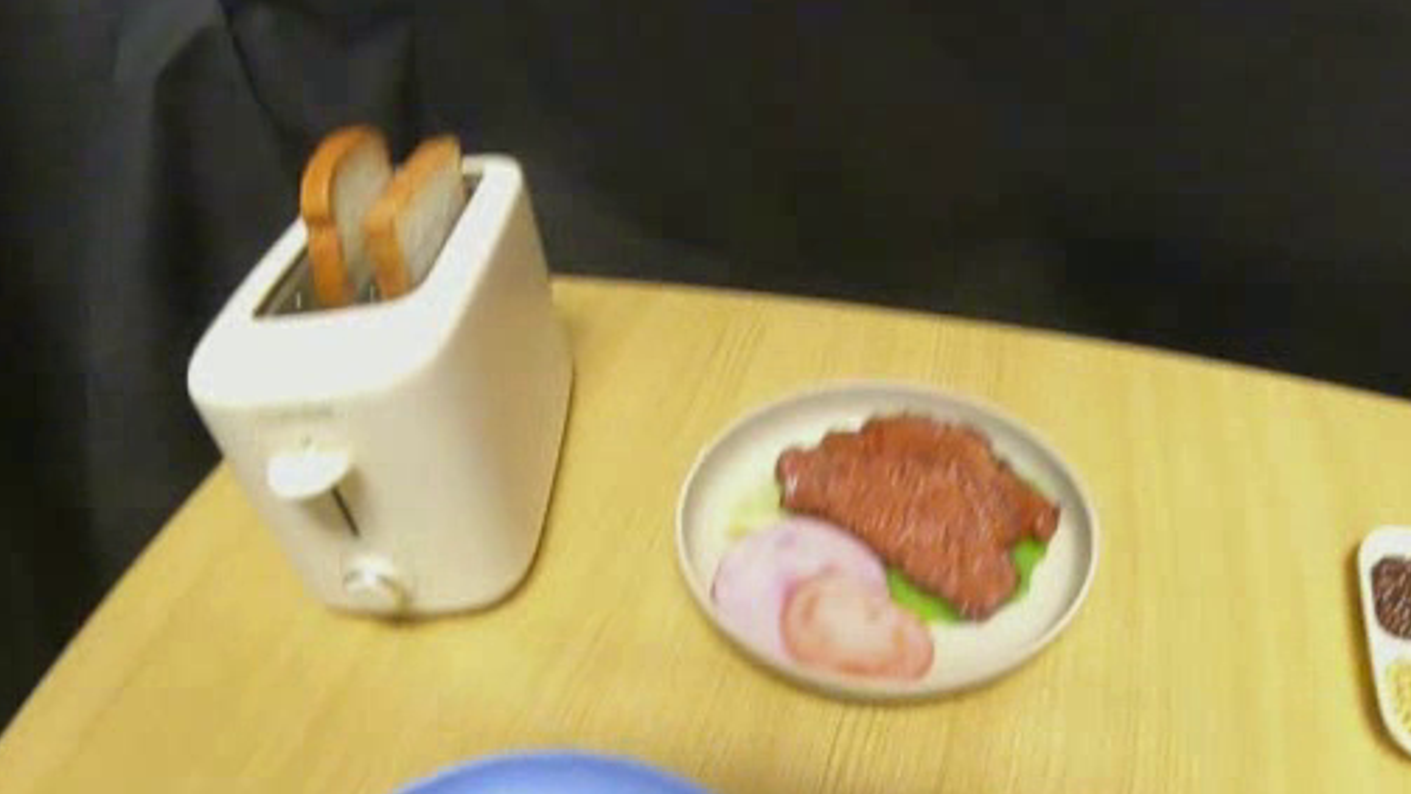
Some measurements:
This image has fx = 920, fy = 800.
How about the small round plate at column 792, row 587, does it exceed 5 inches across? Answer yes or no.

yes

Distance from camera: which is greater, the white toaster or the small round plate at column 792, row 587?

the small round plate

